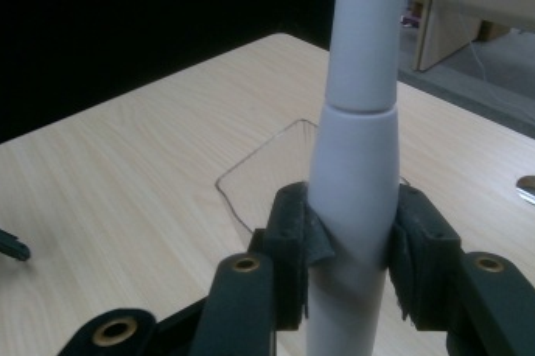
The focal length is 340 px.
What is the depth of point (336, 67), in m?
0.077
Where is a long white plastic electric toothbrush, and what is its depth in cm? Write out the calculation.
Pixel: (353, 178)
Edge pixels: (310, 185), (397, 187)
Span in pixels = √((397 - 310)² + (187 - 185)²) = 87 px
True span ≈ 2.2 cm
Distance = focal length · true span / span in pixels = 340 · 2.2 / 87 = 8.6 cm
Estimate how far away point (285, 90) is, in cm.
52.6
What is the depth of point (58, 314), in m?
0.292
